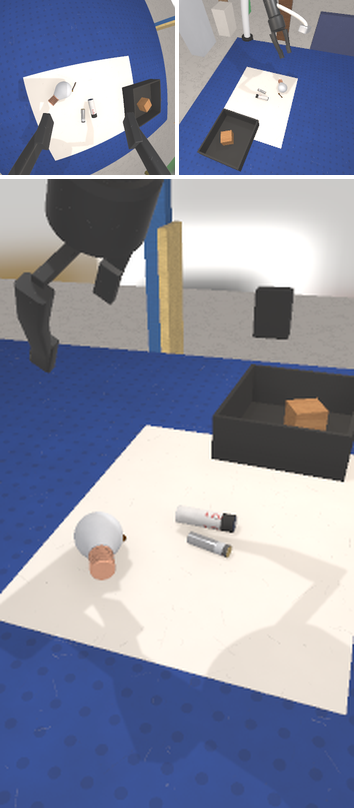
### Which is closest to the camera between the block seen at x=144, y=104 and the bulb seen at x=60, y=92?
bulb

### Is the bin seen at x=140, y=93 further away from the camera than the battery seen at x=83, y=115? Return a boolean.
true

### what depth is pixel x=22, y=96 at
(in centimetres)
30.6

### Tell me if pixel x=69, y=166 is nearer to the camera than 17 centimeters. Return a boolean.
false

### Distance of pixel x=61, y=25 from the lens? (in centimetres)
33.2

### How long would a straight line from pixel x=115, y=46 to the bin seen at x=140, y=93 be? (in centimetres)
25.9

